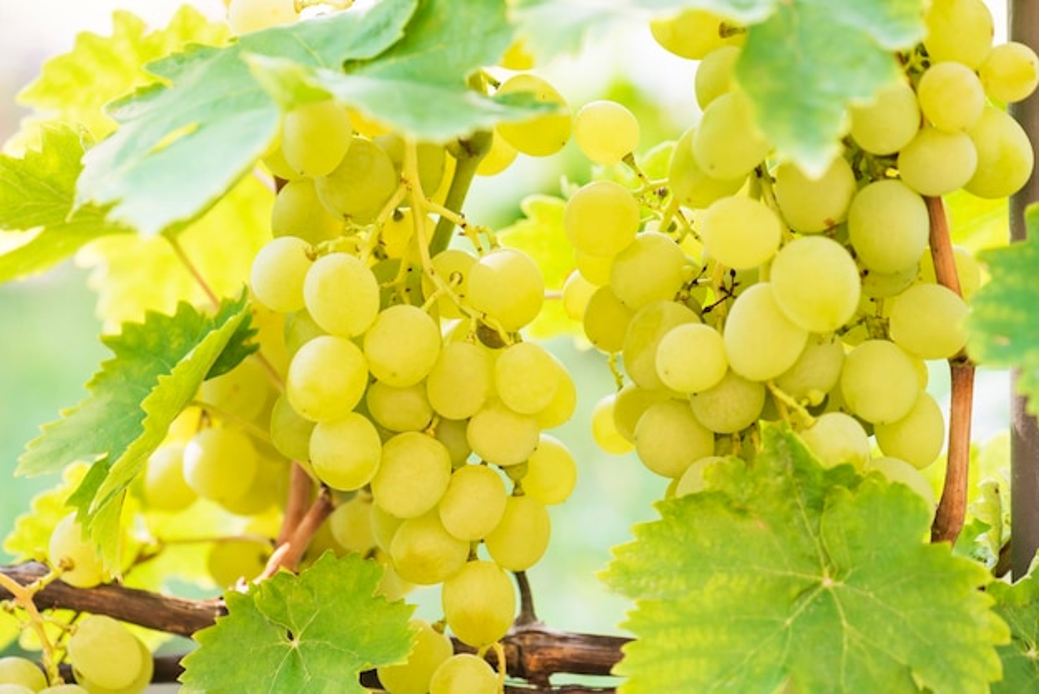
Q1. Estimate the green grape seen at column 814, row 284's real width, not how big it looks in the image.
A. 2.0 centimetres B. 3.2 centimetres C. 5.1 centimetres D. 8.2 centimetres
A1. A

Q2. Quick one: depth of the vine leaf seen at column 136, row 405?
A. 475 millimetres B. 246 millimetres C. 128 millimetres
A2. A

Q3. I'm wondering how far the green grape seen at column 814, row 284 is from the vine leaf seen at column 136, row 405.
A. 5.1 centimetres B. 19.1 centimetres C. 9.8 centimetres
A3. B

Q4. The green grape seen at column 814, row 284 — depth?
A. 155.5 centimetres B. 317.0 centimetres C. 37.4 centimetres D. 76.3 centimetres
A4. C

